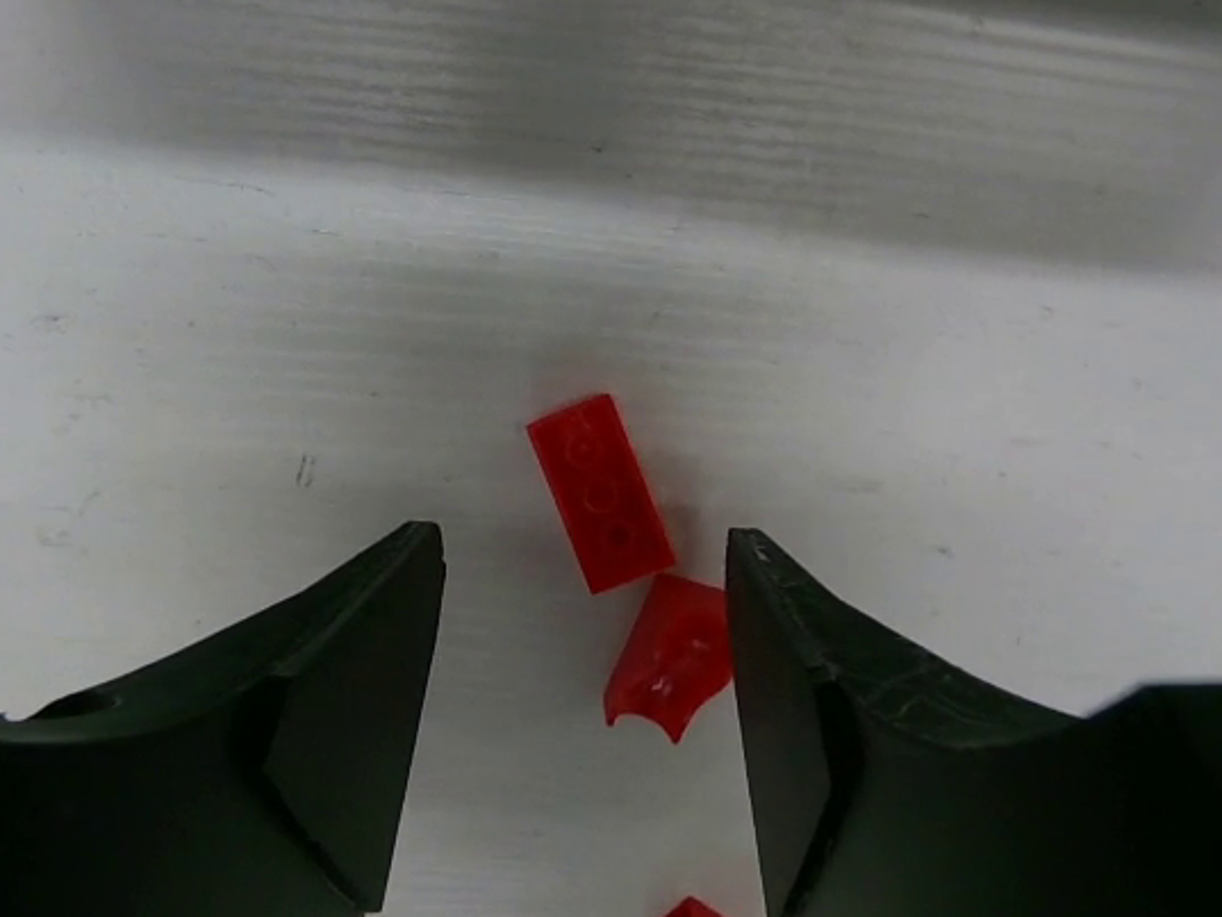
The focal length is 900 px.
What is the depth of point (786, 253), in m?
0.157
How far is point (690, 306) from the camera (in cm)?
15.9
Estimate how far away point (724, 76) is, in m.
0.146
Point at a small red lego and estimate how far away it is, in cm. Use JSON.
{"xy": [676, 663], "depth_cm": 17.1}
